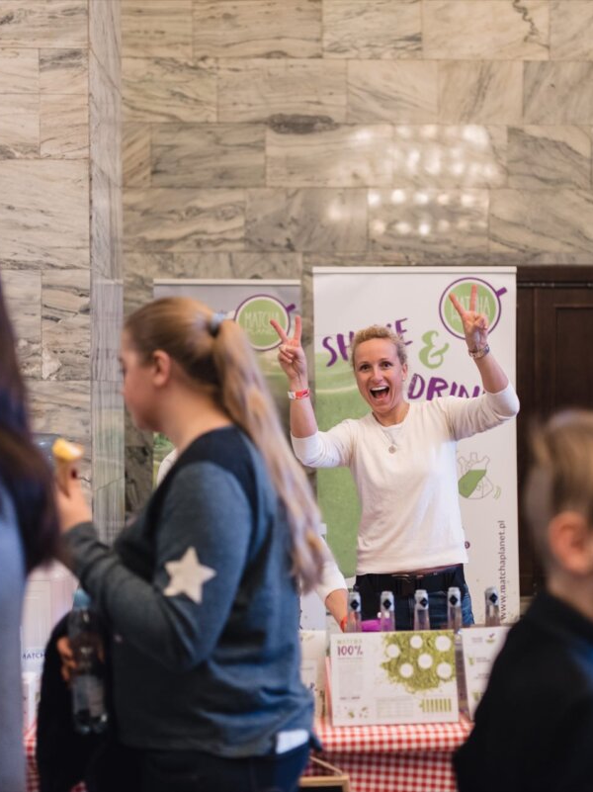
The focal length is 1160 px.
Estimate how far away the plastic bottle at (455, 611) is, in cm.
335.9
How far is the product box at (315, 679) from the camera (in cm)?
308.4
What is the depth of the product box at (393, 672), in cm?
301.6
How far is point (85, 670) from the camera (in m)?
1.978
